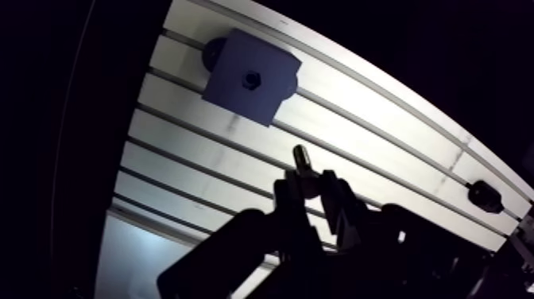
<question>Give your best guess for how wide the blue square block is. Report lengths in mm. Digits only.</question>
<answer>77</answer>
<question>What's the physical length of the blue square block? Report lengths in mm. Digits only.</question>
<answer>115</answer>
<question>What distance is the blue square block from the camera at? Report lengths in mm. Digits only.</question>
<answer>297</answer>
